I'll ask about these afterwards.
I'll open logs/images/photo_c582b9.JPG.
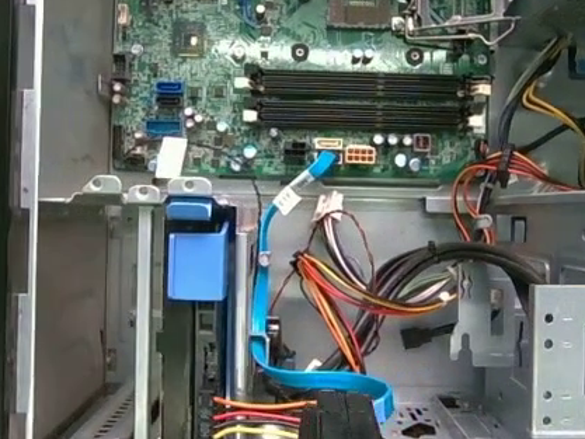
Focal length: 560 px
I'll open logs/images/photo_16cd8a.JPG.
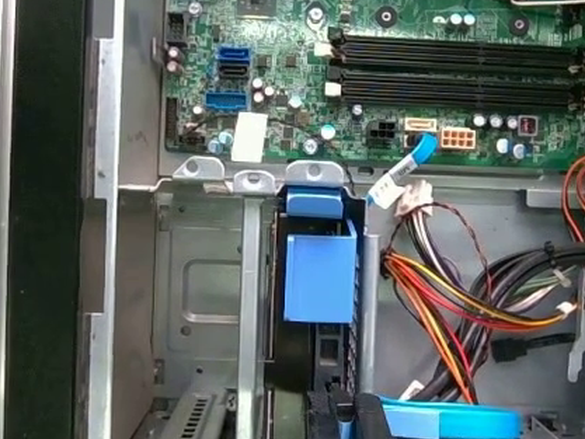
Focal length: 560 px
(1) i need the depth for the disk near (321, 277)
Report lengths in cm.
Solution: It's roughly 16.6 cm from the lens.
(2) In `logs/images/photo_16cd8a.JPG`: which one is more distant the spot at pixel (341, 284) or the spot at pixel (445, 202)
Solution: It would be the spot at pixel (445, 202).
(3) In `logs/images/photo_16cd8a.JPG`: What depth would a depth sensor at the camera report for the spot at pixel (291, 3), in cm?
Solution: It's about 29.8 cm away.
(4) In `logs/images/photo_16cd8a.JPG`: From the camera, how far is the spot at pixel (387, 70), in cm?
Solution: About 29.8 cm.
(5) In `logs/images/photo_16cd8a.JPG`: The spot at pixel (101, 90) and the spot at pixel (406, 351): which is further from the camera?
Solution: the spot at pixel (406, 351)
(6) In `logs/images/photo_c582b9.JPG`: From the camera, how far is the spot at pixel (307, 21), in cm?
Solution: Estimated at 35.5 cm.
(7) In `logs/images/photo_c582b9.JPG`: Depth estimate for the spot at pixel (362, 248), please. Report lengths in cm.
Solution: The camera is 36.7 cm from the spot at pixel (362, 248).
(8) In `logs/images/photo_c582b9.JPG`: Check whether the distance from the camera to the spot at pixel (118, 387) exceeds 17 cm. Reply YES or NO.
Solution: YES
